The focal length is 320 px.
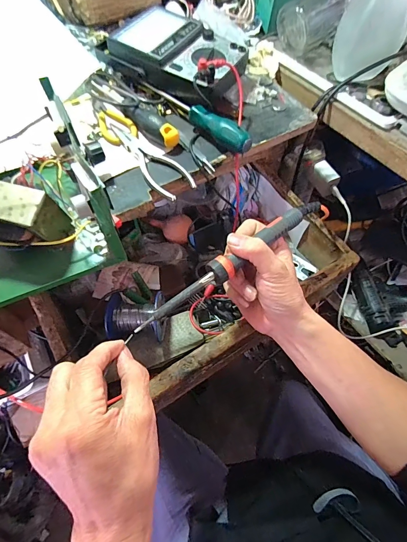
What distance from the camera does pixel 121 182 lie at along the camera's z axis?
1.239ft

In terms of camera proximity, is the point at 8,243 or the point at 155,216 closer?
the point at 8,243

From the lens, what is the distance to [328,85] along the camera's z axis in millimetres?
456

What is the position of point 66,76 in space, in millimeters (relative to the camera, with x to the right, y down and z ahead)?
(-195, -276, 451)

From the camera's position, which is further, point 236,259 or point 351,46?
point 351,46

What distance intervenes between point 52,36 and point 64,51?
2.7 cm

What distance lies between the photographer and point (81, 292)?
0.460 m

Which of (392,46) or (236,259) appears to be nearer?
(236,259)

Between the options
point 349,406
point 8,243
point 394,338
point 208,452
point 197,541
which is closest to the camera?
point 8,243

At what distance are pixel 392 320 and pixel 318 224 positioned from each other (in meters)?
0.346

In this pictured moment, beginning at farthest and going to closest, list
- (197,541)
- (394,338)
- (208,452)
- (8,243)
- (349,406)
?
(394,338) → (208,452) → (197,541) → (349,406) → (8,243)

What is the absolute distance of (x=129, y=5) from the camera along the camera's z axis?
510 millimetres

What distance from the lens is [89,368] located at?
22.9 centimetres

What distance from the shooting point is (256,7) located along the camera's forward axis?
54.0 centimetres

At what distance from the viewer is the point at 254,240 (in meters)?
0.314

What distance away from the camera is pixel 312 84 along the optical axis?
47.4 centimetres

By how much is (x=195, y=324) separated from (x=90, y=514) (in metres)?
0.258

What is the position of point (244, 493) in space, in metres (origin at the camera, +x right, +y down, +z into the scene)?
(0.061, 0.334, 0.476)

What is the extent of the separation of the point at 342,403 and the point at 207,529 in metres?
0.261

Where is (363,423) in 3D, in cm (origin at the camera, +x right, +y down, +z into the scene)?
(16.9, 16.2, 33.6)

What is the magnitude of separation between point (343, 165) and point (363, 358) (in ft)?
1.757

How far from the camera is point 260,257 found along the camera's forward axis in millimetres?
311

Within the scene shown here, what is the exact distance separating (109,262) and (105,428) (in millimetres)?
162
